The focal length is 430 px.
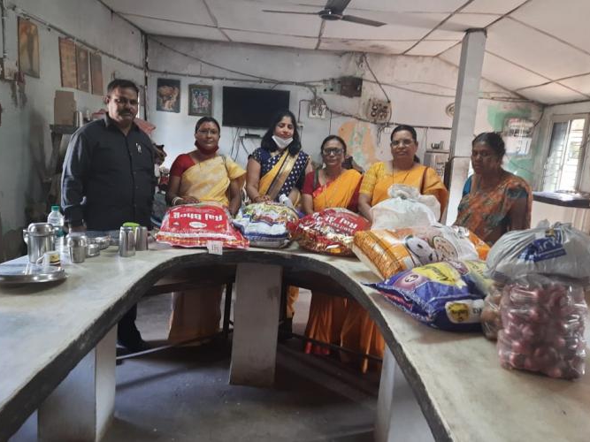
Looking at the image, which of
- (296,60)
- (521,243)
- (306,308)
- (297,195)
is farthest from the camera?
(296,60)

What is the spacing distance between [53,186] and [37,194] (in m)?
0.17

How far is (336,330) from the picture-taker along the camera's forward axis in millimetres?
3044

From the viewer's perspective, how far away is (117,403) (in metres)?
2.39

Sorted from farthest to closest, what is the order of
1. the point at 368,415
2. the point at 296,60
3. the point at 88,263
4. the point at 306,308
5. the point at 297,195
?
the point at 296,60 → the point at 306,308 → the point at 297,195 → the point at 368,415 → the point at 88,263

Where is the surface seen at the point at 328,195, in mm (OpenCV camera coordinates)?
(217, -163, 2785)

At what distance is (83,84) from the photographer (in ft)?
12.9

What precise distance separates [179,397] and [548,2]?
399 centimetres

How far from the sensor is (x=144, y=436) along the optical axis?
214 cm

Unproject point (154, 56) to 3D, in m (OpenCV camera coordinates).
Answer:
(-1.91, -2.24, 5.89)

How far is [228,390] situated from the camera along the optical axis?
2603 millimetres

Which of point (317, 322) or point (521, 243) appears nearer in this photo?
point (521, 243)

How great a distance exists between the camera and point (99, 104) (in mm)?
4315

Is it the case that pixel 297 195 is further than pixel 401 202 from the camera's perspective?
Yes

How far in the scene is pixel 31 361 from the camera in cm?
97

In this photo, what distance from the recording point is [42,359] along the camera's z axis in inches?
38.4

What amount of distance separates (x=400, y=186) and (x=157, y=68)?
493cm

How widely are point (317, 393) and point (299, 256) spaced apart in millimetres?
1037

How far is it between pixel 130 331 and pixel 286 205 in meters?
1.42

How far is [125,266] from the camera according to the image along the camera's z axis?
1725 mm

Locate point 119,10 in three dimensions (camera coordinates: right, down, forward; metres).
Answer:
(-1.85, -2.23, 4.59)

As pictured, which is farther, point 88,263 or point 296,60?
point 296,60

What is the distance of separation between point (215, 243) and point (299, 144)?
4.11ft
